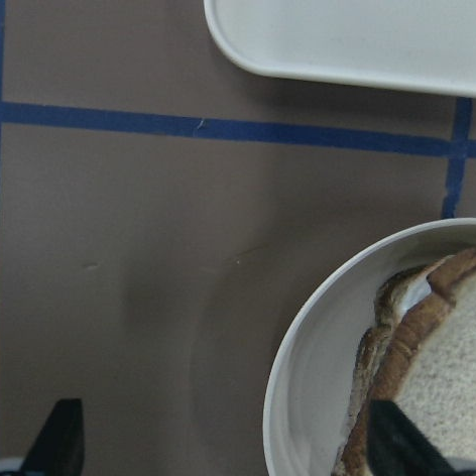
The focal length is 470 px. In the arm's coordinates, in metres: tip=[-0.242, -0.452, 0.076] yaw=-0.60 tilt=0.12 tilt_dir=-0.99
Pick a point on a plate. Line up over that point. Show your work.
Plate: at (311, 375)
Spot straight below the gripper: (190, 329)
Offset right in the picture ≈ 0.064 m
Offset up in the picture ≈ -0.026 m
Picture right, in the arm's axes = (cos(yaw), sin(yaw)) = (cos(-0.60), sin(-0.60)) = (0.825, -0.565)
Picture up, in the arm's axes = (-sin(yaw), cos(yaw)) = (0.565, 0.825)
Move = offset right * picture right + offset up * picture up = 0.064 * (0.825, -0.565) + (-0.026) * (0.565, 0.825) = (0.038, -0.058) m
Target = tip + move = (-0.242, -0.452) + (0.038, -0.058) = (-0.204, -0.510) m
Distance to move = sqrt(0.038^2 + (-0.058)^2) = 0.069 m
Lined up already (within 0.02 m)? 0.069 >= 0.02, so no
